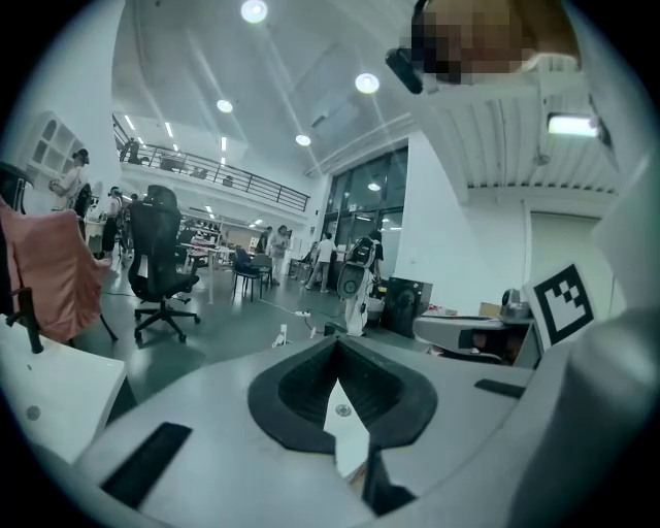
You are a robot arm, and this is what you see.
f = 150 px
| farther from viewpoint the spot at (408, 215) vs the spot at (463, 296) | the spot at (408, 215) |
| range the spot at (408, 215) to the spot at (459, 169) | 1.5 m |
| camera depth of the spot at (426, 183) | 2.8 m |
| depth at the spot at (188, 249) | 1.6 m |
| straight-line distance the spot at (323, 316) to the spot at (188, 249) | 2.2 m |
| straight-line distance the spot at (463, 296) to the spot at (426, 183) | 2.4 m |
